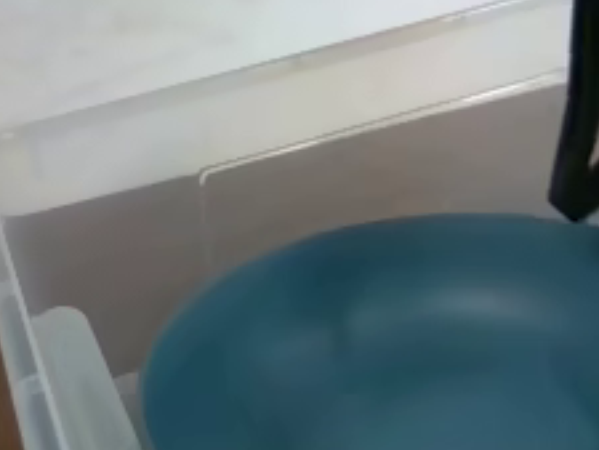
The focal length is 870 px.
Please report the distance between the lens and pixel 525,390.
338mm from the camera.
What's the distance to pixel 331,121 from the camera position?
It's 392mm away.
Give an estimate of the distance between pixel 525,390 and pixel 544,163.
Close to 146mm.
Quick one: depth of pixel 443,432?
Close to 323mm.
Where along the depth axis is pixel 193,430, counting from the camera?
Estimated at 288mm.
